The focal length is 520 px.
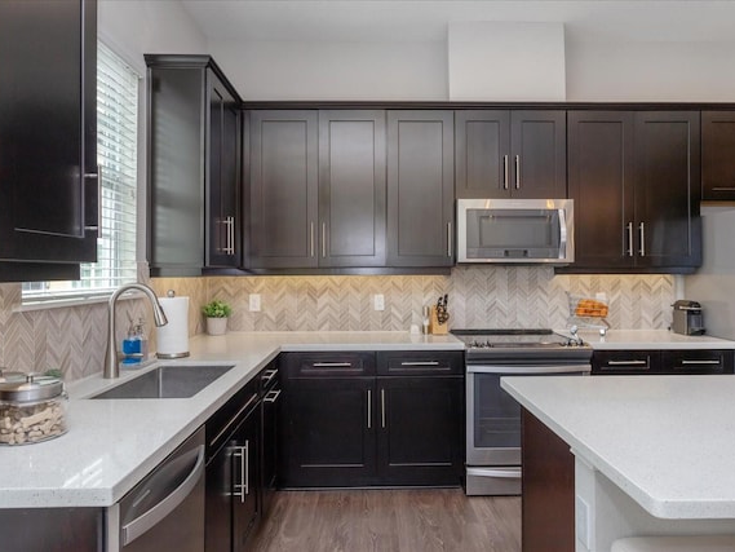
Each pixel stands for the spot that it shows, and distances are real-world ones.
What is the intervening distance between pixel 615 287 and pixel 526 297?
2.16ft

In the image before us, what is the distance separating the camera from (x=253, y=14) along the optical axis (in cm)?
343

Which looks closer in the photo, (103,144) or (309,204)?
(103,144)

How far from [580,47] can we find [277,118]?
7.52 ft

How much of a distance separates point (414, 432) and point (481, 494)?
525 millimetres

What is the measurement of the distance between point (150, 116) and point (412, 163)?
1574 millimetres

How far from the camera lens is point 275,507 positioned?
9.59 ft

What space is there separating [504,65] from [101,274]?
2.85 m

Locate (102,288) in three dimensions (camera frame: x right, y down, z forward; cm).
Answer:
(-118, 6, 235)

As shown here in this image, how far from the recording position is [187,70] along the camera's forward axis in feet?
8.84

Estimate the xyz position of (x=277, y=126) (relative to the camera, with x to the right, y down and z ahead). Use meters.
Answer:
(-0.59, -0.98, 3.40)

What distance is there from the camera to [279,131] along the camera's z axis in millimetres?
3399

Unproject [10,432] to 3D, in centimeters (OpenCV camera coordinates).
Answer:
(-85, 37, 126)

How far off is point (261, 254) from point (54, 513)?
2414mm

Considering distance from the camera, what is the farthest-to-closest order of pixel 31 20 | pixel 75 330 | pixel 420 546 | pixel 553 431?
pixel 420 546 → pixel 75 330 → pixel 553 431 → pixel 31 20

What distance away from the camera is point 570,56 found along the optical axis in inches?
149

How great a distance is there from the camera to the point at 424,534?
260 centimetres

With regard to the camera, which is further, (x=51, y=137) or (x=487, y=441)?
(x=487, y=441)

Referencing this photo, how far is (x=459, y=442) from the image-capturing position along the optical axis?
10.2ft

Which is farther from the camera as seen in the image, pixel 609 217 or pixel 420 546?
pixel 609 217

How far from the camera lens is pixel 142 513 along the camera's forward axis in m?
1.22

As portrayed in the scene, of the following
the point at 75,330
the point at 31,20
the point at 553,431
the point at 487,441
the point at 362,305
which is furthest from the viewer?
the point at 362,305

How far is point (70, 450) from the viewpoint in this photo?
4.11ft
